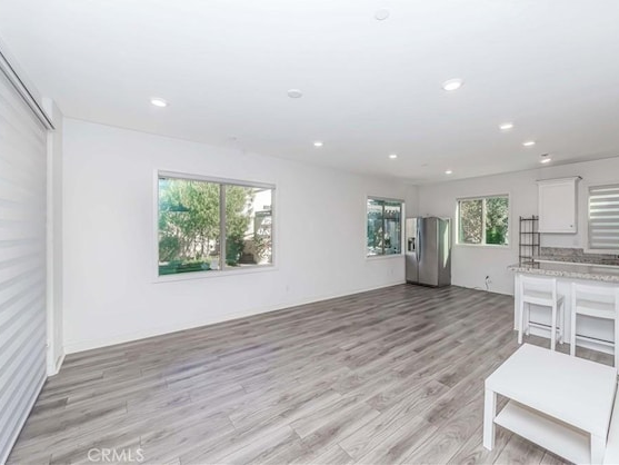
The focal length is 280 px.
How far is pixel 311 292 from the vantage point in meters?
5.40

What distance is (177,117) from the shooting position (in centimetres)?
316

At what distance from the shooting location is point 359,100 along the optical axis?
2708 mm

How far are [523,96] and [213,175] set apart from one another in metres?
3.80

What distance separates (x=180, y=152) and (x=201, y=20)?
2498 millimetres

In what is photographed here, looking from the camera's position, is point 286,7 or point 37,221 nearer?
point 286,7

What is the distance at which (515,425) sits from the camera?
1.77m

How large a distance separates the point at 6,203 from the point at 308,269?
4107 mm

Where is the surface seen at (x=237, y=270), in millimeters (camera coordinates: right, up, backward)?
(-1135, -605, -4448)

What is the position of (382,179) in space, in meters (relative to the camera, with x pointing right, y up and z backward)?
(1.77, 1.27, -6.71)

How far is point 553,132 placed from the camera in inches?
138

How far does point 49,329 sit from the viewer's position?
274 cm

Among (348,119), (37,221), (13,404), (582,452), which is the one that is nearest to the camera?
(582,452)

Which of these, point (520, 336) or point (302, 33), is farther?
point (520, 336)

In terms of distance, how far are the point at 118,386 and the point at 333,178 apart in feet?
15.2

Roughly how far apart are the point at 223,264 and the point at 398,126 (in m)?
3.16

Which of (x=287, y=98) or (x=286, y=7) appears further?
(x=287, y=98)

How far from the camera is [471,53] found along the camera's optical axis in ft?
6.44

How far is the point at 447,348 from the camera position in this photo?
3296mm

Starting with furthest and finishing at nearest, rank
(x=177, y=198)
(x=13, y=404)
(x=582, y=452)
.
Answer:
(x=177, y=198) > (x=13, y=404) > (x=582, y=452)

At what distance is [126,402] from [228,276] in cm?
218

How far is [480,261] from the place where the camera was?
6.42 m

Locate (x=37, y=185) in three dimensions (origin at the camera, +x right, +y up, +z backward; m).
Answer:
(-2.35, 0.41, -2.47)
